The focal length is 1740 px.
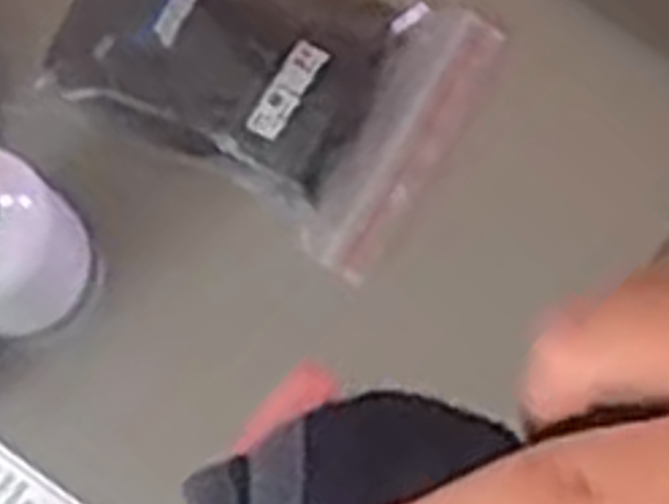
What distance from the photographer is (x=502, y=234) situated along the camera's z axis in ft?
1.90

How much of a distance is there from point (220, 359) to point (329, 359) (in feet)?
0.12

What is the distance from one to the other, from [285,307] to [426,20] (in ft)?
0.35

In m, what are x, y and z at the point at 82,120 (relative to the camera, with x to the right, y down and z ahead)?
(-0.085, -0.044, 0.585)

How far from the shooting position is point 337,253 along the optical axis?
57.7cm

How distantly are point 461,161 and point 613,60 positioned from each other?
0.209 feet

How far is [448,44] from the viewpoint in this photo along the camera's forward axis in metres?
0.58

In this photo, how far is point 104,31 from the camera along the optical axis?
1.889 feet

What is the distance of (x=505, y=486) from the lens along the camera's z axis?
0.26 meters

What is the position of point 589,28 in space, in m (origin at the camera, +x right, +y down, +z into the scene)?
(0.087, -0.076, 0.590)

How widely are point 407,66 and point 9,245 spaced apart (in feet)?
0.51

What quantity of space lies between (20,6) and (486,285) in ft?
0.61

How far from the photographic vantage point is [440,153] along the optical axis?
579 millimetres

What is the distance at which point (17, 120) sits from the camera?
591mm

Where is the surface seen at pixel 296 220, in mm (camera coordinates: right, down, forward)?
(-13, -10, 577)

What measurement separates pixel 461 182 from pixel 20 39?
0.16 meters

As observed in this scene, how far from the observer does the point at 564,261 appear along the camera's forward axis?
1.898ft

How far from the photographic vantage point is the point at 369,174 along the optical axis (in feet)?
1.89
